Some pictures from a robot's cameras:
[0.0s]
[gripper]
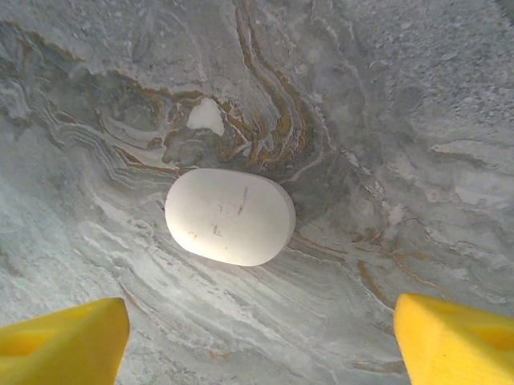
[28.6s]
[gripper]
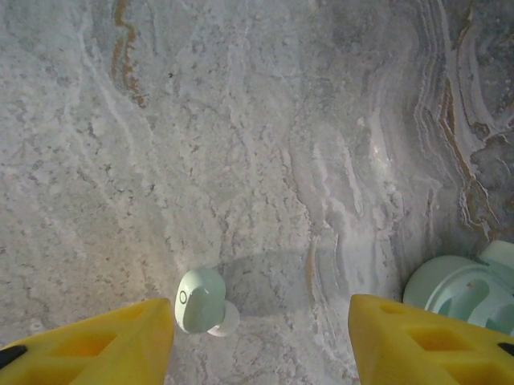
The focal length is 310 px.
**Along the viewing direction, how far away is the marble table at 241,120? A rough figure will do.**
10 centimeters

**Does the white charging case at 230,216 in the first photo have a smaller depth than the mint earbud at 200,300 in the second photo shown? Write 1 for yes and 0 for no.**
0

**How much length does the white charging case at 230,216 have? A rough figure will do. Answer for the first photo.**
6 centimeters

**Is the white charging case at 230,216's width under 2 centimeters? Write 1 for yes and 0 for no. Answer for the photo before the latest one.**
0

